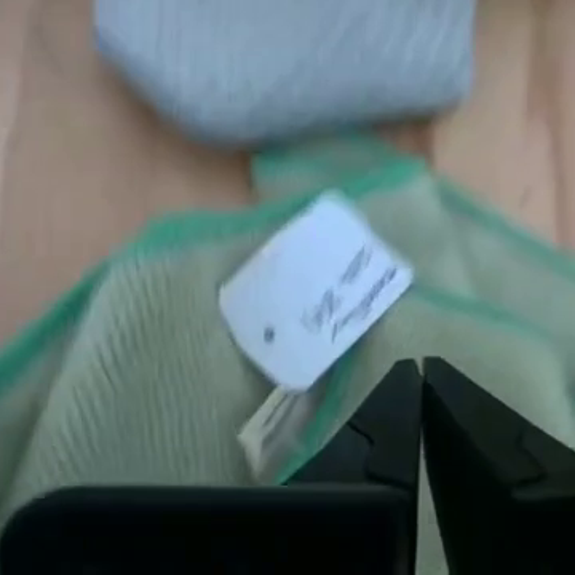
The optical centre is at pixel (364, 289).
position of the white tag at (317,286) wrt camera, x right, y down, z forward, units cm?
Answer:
(-1.4, -0.1, 14.2)
